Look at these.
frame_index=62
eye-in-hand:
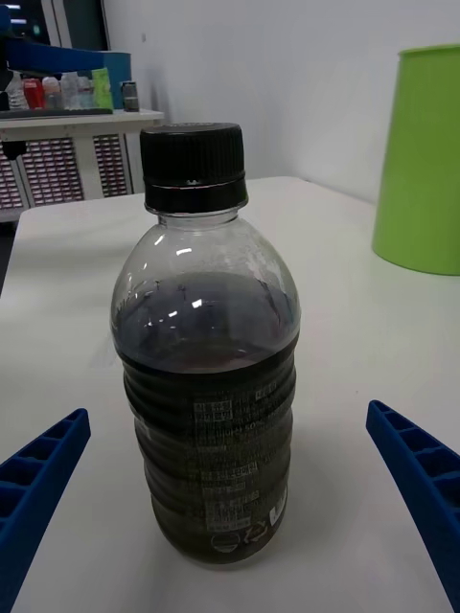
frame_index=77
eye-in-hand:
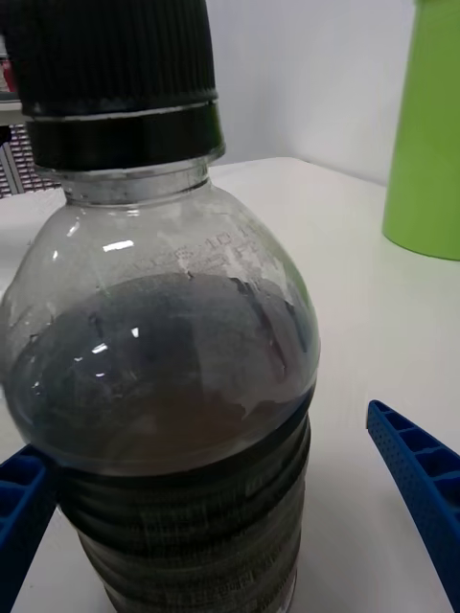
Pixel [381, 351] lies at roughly 26 cm from the camera.
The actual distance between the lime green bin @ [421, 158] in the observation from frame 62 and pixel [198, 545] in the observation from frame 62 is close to 41 cm.
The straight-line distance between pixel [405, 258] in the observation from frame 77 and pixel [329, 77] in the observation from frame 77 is 46 cm.
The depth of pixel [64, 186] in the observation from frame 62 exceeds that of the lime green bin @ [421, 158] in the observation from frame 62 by 262 cm.
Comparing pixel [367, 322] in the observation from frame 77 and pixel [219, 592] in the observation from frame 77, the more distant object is pixel [367, 322] in the observation from frame 77.
